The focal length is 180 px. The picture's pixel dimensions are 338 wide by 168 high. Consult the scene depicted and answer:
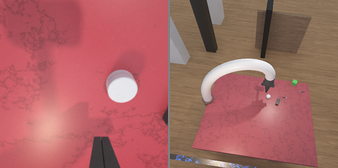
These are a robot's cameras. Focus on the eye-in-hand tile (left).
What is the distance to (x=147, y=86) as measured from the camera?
0.220 meters

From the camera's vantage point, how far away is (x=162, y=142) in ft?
0.875

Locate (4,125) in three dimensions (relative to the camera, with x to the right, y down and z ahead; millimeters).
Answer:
(-116, 60, 256)

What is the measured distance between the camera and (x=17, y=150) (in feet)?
0.922

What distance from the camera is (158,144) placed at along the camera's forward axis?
0.269m

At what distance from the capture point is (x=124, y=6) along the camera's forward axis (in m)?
0.177

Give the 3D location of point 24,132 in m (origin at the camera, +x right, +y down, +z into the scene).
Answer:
(-0.089, 0.072, 0.262)

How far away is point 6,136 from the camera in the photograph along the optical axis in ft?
0.874

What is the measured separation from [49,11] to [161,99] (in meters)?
0.171

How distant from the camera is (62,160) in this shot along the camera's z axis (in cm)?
29.0

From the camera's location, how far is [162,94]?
226 mm

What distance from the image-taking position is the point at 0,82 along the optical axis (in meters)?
0.221

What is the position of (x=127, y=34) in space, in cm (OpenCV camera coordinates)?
(4.7, -5.2, 19.0)
